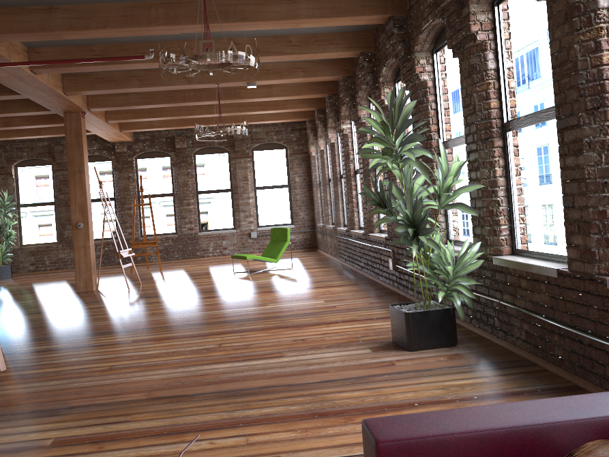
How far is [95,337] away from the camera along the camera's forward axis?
20.7ft

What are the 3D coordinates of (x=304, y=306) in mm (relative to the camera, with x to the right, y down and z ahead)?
(-2, 924, 7234)

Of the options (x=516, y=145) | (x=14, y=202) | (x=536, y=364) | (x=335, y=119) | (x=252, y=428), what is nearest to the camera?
(x=252, y=428)

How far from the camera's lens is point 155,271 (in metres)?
13.0

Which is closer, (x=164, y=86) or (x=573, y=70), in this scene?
(x=573, y=70)

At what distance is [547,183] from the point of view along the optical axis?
13.9ft

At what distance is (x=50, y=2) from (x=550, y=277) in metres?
5.15

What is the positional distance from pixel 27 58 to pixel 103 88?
1.61m

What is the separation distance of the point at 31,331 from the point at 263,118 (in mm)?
7801

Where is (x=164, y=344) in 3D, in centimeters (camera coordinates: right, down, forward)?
(-132, 109, 571)

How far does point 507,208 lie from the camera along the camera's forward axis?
481 centimetres

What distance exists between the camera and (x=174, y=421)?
11.8 feet

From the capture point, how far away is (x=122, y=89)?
29.1ft

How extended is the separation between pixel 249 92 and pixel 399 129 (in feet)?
20.3

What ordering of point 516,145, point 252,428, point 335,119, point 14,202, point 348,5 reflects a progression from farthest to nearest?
point 14,202, point 335,119, point 348,5, point 516,145, point 252,428

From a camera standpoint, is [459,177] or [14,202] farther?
[14,202]

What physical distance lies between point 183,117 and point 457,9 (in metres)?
8.02

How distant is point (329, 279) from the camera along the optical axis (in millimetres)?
9498

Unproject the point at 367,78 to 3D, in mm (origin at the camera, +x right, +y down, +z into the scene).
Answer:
(815, -1944, 7774)

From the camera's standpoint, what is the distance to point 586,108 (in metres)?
3.42

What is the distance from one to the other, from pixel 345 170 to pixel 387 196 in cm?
571

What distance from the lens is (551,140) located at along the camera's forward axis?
412 cm
